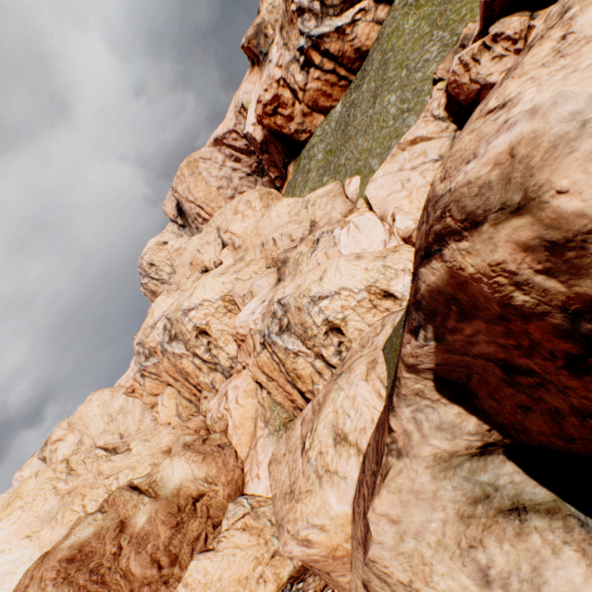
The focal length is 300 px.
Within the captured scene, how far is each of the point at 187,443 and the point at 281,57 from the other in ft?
184

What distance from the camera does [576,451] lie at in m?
1.92

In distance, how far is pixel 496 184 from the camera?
1.21 meters

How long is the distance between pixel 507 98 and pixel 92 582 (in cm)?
2717

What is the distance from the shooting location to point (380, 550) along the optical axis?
2354 millimetres

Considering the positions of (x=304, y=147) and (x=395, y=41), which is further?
(x=304, y=147)

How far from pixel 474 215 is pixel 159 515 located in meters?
28.1

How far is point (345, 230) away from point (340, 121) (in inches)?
1096

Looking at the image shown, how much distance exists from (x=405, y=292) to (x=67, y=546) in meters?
27.4

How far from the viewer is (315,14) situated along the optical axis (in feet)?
136

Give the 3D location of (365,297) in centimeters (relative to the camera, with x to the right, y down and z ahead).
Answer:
(493, 10, 2089)

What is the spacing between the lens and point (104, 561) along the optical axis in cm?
1848

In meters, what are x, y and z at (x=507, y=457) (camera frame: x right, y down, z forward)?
(1.78, 1.36, 2.49)

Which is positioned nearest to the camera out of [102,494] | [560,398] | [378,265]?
[560,398]

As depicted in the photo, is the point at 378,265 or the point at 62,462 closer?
the point at 378,265

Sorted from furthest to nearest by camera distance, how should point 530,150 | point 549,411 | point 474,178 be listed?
1. point 549,411
2. point 474,178
3. point 530,150

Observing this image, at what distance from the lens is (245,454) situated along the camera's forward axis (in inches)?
1151

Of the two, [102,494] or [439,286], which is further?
[102,494]

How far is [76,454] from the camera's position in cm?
2905

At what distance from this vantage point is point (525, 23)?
17578mm

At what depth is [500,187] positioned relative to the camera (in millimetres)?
1181

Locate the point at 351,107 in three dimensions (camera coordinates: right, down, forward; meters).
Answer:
(7.86, -26.43, 41.56)

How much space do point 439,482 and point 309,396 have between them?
22.2m
